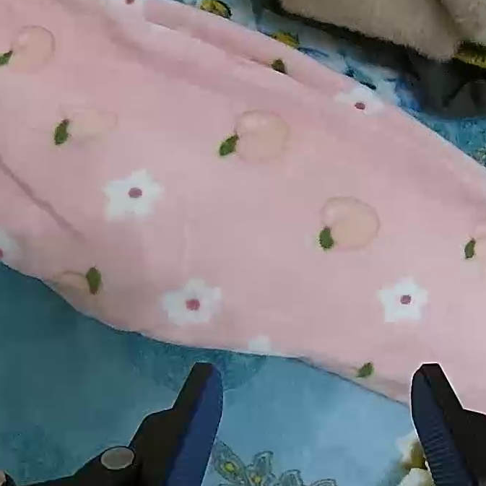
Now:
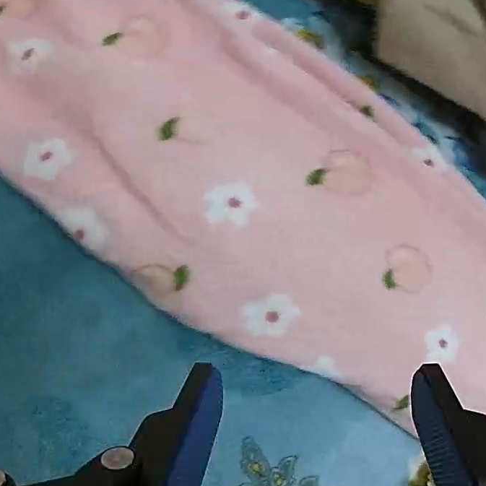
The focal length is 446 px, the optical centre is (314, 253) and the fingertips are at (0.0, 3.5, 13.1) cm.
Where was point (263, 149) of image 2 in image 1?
[161, 131]
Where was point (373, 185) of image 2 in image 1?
[292, 142]
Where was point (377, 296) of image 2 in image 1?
[314, 260]
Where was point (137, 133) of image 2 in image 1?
[34, 144]
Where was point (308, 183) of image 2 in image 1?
[219, 155]
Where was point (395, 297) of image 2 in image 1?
[337, 257]
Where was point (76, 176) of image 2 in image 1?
out of view
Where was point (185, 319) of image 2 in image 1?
[111, 322]
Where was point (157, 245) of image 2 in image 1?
[66, 252]
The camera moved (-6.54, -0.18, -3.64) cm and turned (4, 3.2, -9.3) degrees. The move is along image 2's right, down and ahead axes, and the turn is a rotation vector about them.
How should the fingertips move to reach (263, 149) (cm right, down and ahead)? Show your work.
In image 1: (161, 131)
Lens distortion: large, but it mostly cancels out here
With the camera's turn undone = (161, 131) rotated by (-4, -3.2, 9.3) degrees = (155, 137)
Disparity in x = 155 - 263 = -108 px
Pixels from centre = 155 - 314 = -159 px
Depth = (focal length · move right - pixels from centre · move ahead) / disparity = (446 · (-6.54) - (-159) · (-3.64)) / (-108) = (-2916.84 - 578.76) / (-108) = -3495.6 / (-108) = 32.4 cm
Right of the camera ≈ -3.8 cm
Down from the camera ≈ -7.7 cm
From the fingertips = (right, down, depth) - fingertips = (-3.8, -7.7, 32.4) - (0.0, 3.5, 13.1) = (-3.8, -11.2, 19.3) cm
If I closed now, would that point be between the fingertips? no
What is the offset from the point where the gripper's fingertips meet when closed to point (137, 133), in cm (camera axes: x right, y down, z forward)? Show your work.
In image 1: (34, 144)
Lens distortion: too large to triangulate
Estimated depth ≈ 28.3 cm
Right of the camera ≈ -12.2 cm
Down from the camera ≈ -8.3 cm
From the fingertips = (right, down, depth) - fingertips = (-12.2, -8.3, 28.3) - (0.0, 3.5, 13.1) = (-12.2, -11.8, 15.2) cm
If I closed now, would that point be between the fingertips? no
